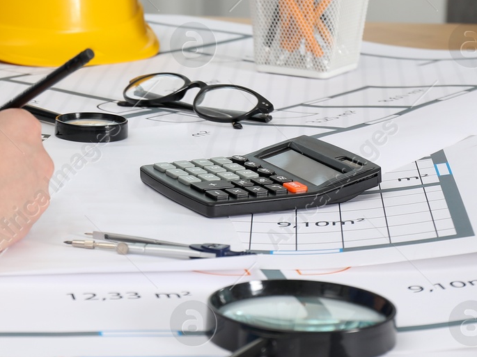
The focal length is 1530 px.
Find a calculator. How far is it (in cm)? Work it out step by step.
Location: (264, 177)
Opposite edges: (143, 182), (382, 173)
Apparent size = √((382 - 143)² + (182 - 173)²) = 239 px
Real size ≈ 16.5 cm
Depth = focal length × real size / apparent size = 1530 × 16.5 / 239 = 105.6 cm
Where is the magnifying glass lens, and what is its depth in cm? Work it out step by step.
Location: (301, 314)
Opposite edges: (221, 310), (384, 316)
Apparent size = √((384 - 221)² + (316 - 310)²) = 163 px
Real size ≈ 9.0 cm
Depth = focal length × real size / apparent size = 1530 × 9.0 / 163 = 84.5 cm
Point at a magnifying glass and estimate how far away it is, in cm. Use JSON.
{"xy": [292, 329], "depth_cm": 81.8}
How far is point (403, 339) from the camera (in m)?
0.838
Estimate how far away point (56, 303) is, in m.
0.896
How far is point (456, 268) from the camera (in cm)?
92.7
